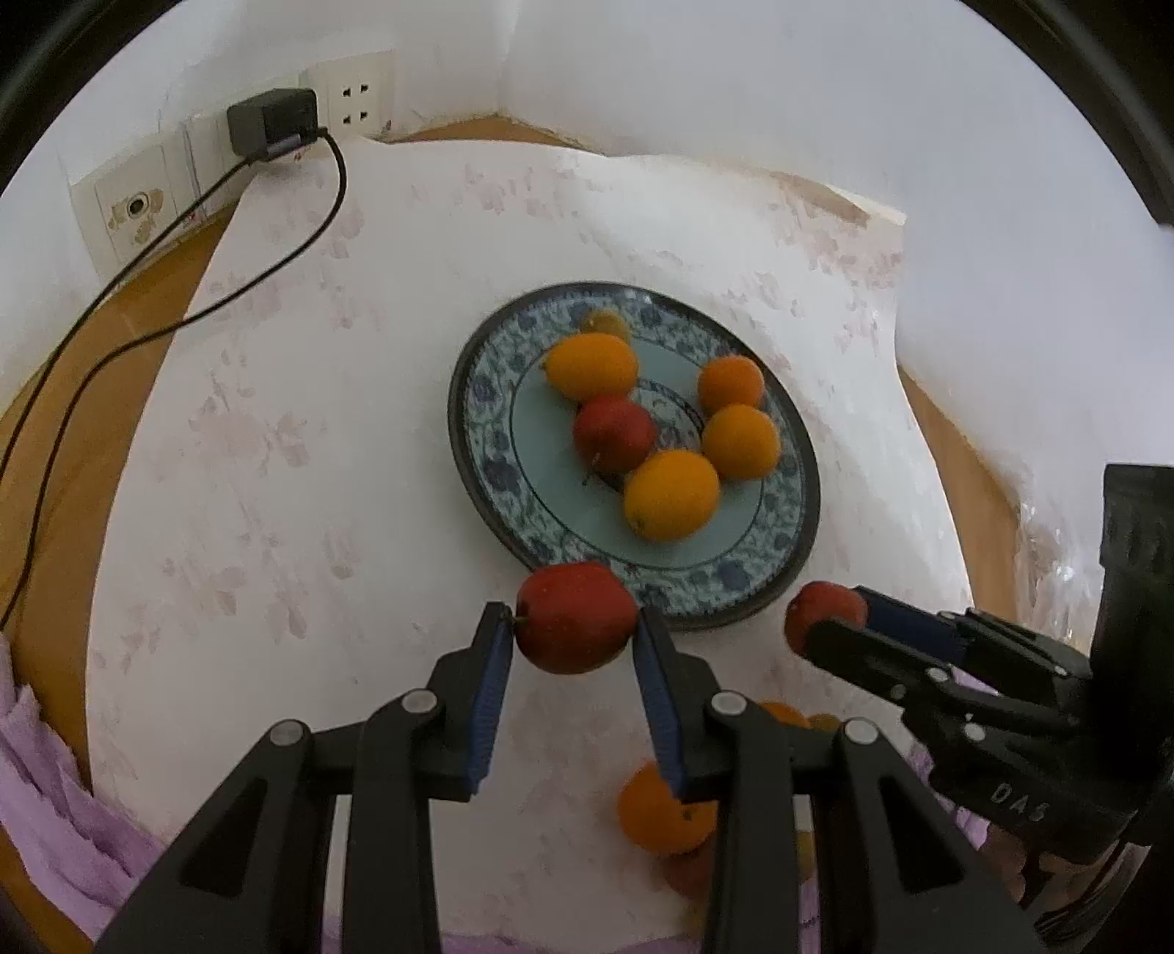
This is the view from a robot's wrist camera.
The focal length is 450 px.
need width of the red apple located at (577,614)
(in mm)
31
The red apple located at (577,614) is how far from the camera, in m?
0.107
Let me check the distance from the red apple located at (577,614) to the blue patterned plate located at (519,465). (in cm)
8.2
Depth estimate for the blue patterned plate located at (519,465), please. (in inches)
6.9
